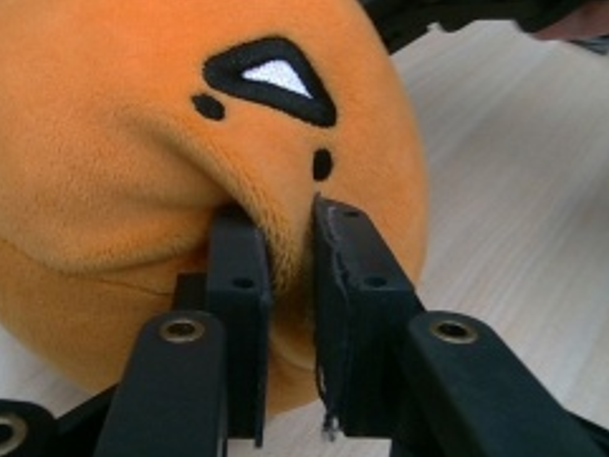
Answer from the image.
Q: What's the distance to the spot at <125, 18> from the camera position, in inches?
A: 3.8 inches
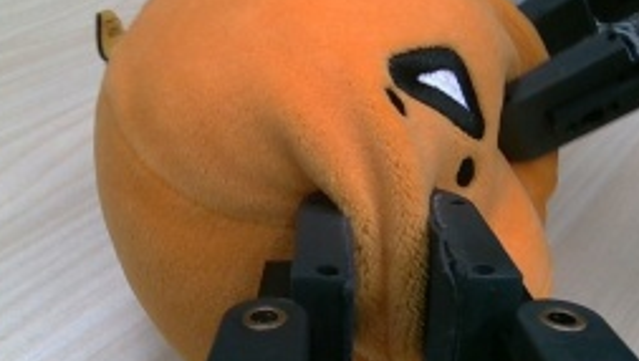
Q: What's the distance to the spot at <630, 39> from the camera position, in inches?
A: 5.0 inches
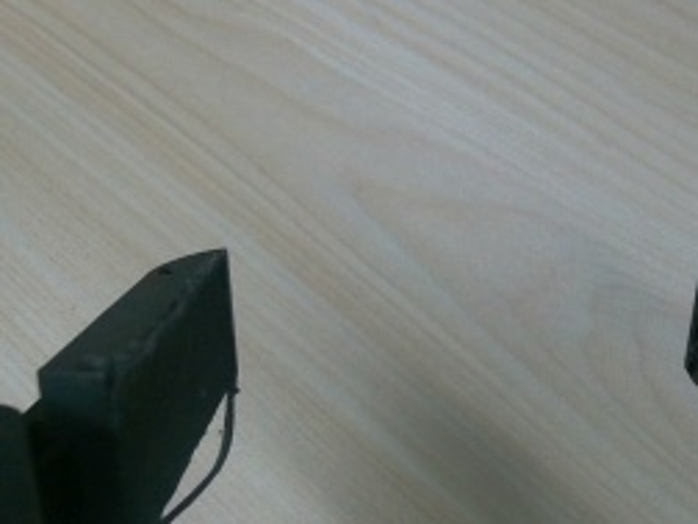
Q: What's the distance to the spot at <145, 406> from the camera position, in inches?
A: 2.9 inches
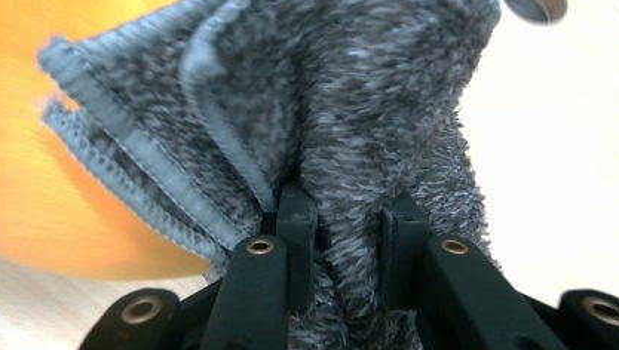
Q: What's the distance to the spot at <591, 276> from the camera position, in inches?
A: 6.9 inches
